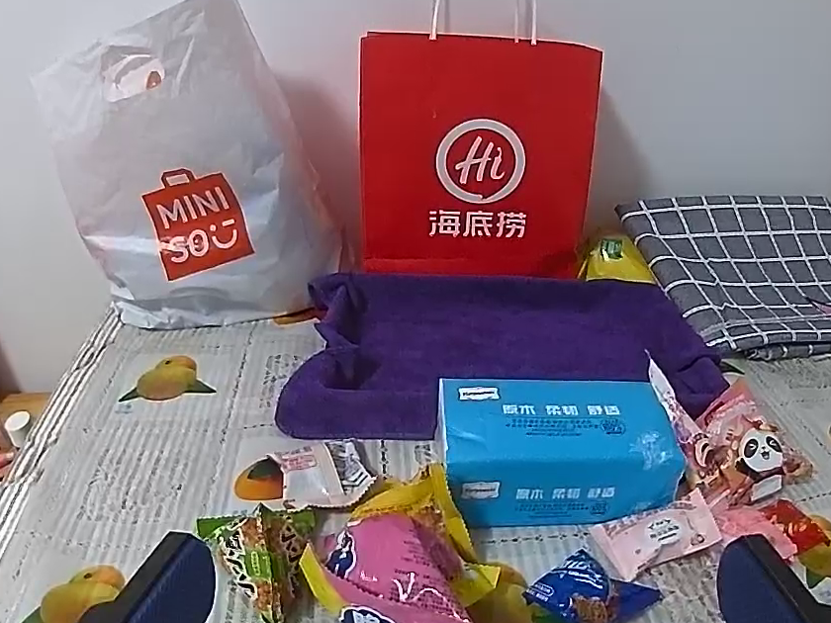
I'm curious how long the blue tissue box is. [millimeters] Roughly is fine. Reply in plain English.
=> 149 mm or so.
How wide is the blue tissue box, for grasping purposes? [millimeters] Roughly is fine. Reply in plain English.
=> Roughly 97 mm.
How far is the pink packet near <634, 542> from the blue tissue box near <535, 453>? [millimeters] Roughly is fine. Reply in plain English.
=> Straight line: 84 mm.
